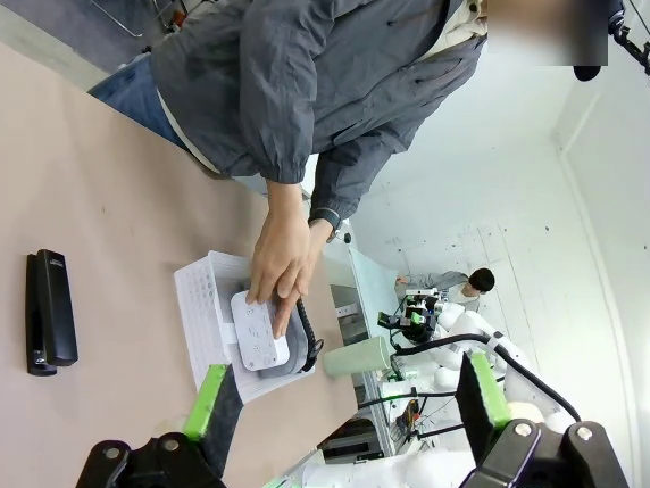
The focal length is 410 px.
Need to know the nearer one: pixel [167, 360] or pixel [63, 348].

Pixel [63, 348].

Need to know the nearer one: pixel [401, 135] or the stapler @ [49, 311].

The stapler @ [49, 311].

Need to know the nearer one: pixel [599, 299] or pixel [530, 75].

Pixel [530, 75].

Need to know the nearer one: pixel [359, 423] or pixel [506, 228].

Pixel [359, 423].

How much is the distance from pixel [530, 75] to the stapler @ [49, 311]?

3.12 m.

